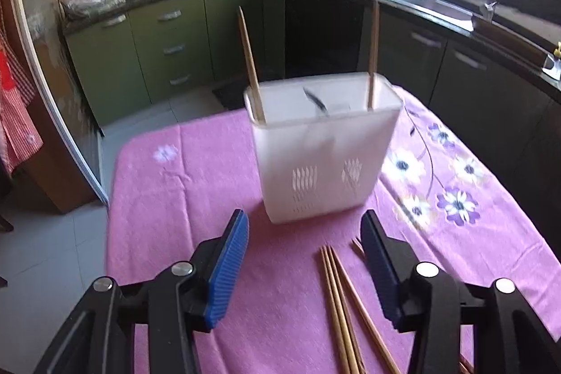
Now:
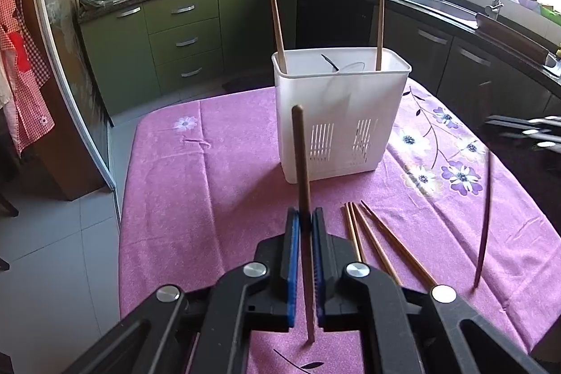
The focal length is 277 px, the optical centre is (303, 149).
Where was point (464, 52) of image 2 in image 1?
[459, 55]
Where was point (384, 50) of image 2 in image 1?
[375, 79]
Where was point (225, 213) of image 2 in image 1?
hidden
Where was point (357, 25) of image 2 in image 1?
[348, 27]
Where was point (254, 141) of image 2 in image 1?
[236, 174]
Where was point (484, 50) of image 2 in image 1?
[480, 53]
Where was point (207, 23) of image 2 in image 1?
[194, 28]
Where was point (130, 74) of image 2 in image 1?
[118, 84]
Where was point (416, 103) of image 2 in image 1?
[410, 120]
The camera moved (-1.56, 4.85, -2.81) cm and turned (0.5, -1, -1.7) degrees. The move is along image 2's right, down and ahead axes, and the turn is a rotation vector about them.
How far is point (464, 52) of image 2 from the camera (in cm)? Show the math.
Match in image 1: (459, 55)
Lens distortion: too large to triangulate
Depth by eye ≈ 80.0 cm
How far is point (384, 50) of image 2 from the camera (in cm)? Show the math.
Match in image 1: (375, 79)
Lens distortion: too large to triangulate
Depth by eye ≈ 31.1 cm
